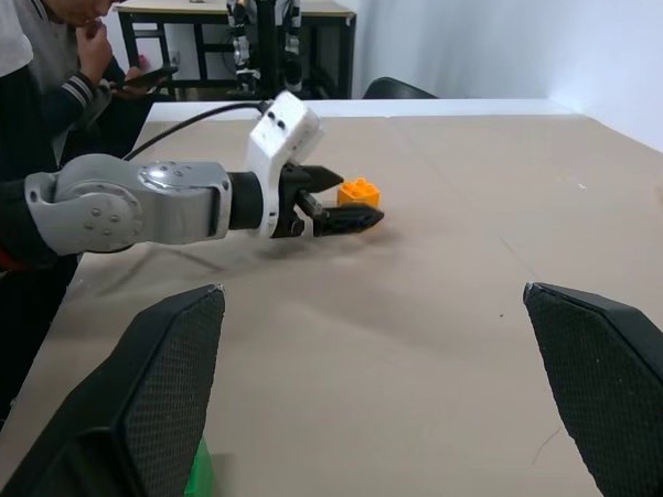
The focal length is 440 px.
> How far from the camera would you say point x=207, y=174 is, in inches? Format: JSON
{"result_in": 12}
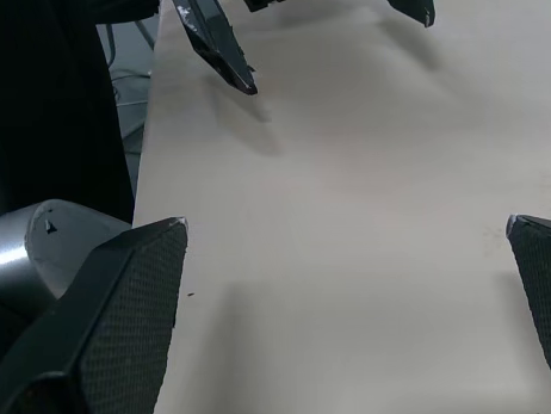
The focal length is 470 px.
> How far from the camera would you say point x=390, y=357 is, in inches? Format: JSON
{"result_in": 4}
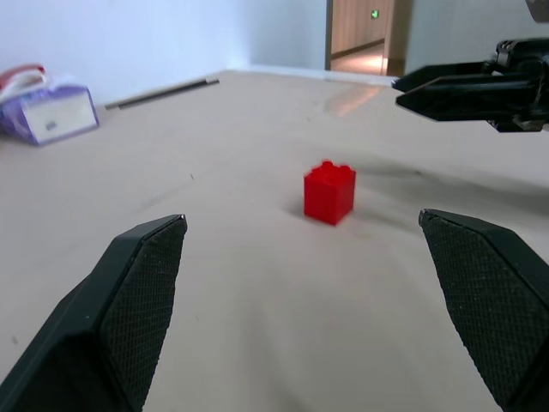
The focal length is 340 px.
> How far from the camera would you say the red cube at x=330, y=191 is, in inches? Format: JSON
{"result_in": 10}
